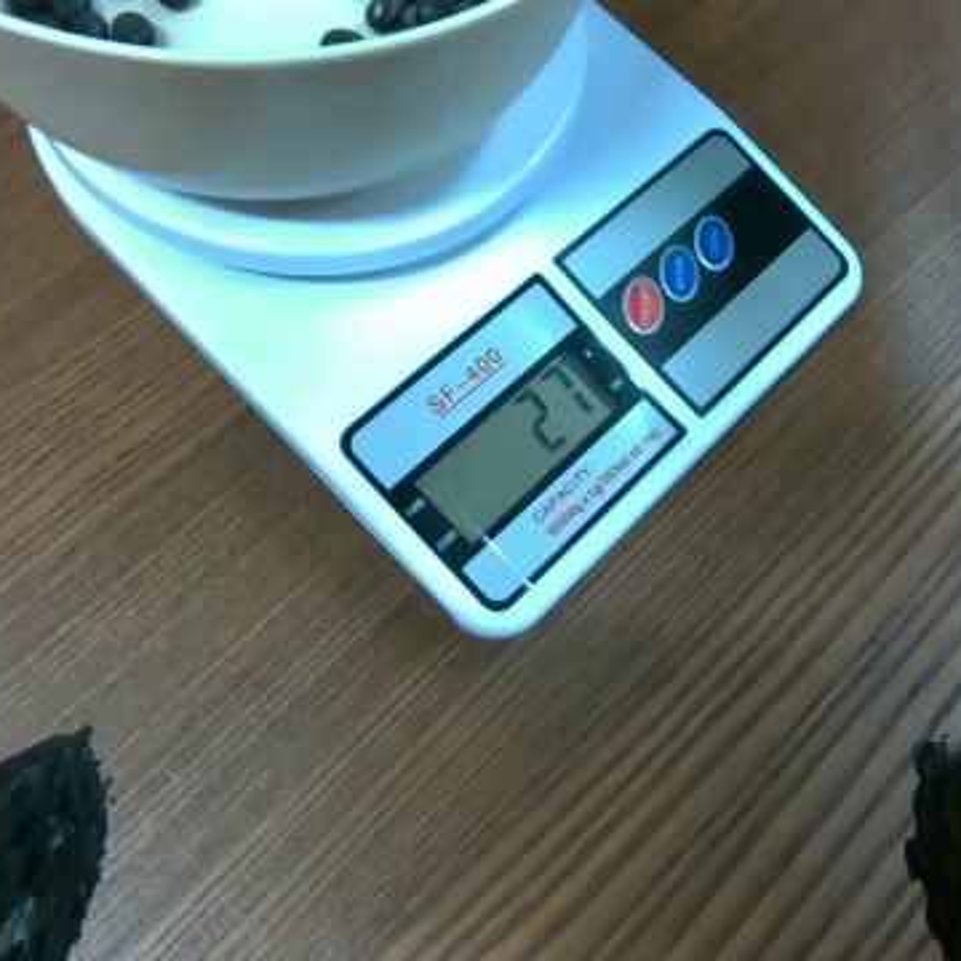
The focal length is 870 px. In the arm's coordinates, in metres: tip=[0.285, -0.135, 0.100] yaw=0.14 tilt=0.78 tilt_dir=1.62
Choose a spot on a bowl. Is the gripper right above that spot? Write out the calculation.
Bowl: pixel (284, 121)
Going straight down, the gripper lands at: (472, 778)
Error right in the picture ≈ -0.040 m
Error up in the picture ≈ 0.107 m
Picture right, in the arm's axes = (cos(yaw), sin(yaw)) = (cos(0.14), sin(0.14)) = (0.990, 0.140)
Picture up, in the arm's axes = (-sin(yaw), cos(yaw)) = (-0.140, 0.990)
Move = error right × picture right + error up × picture up = -0.040 × (0.990, 0.140) + 0.107 × (-0.140, 0.990) = (-0.055, 0.100) m
Target = tip + move = (0.285, -0.135) + (-0.055, 0.100) = (0.230, -0.035) m
Distance to move = √((-0.055)² + 0.100²) = 0.114 m
Lined up (within 0.02 m)? 0.114 ≥ 0.02, so no
